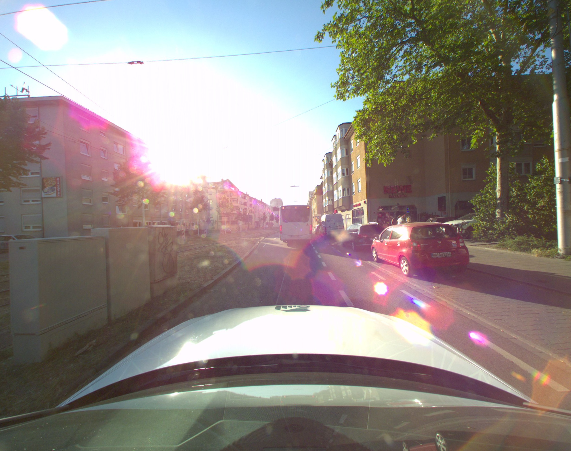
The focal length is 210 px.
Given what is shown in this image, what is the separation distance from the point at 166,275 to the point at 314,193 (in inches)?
2711

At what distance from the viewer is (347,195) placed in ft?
98.1

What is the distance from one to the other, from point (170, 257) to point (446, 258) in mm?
6818

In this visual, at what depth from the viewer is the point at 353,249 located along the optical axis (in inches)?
456

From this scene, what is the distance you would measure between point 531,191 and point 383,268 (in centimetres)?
1038

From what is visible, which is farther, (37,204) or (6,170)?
(37,204)

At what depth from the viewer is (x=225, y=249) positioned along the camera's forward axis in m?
13.1

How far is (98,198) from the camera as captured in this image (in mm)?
25089

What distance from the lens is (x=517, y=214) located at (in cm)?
1024

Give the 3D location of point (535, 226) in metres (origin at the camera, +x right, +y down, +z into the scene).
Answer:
(12.29, 0.08, 10.66)

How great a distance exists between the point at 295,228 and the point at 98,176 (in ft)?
83.2

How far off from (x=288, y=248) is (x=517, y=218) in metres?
11.9

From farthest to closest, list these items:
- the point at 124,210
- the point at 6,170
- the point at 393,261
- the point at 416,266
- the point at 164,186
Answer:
the point at 124,210, the point at 164,186, the point at 6,170, the point at 393,261, the point at 416,266

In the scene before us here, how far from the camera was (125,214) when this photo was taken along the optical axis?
96.1 ft

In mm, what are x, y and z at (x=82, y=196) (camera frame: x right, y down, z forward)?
(-22564, -2933, 23342)

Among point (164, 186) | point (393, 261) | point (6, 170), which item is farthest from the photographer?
point (164, 186)

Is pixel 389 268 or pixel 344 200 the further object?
pixel 344 200

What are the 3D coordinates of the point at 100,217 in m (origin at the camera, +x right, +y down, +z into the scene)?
(-22.34, -0.73, 25.25)

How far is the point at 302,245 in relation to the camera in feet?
53.2

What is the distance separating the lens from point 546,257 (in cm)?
654

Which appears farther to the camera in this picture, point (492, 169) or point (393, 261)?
point (492, 169)

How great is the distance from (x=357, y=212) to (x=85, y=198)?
32523 mm

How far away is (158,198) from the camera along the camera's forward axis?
64.7ft
